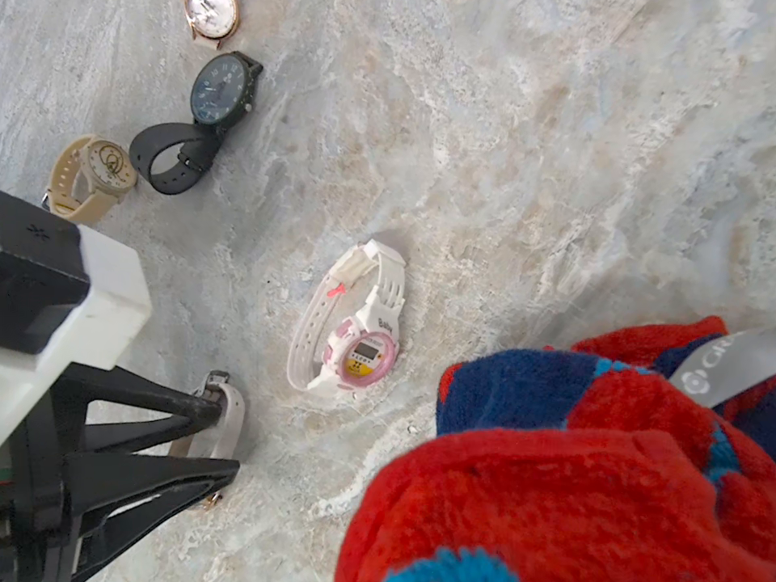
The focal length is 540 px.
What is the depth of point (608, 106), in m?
0.210
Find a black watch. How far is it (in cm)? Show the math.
Pixel: (226, 78)
Edge pixels: (146, 179), (259, 64)
Span in the image = sqrt((259 - 146)^2 + (179 - 64)^2) = 161 px
Physical span: about 9.0 cm
Depth = focal length * physical span / span in the image = 540 * 9.0 / 161 = 30.2 cm
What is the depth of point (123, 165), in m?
0.336
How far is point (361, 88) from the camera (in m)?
0.267
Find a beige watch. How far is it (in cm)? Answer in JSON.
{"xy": [210, 5], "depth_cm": 30.3}
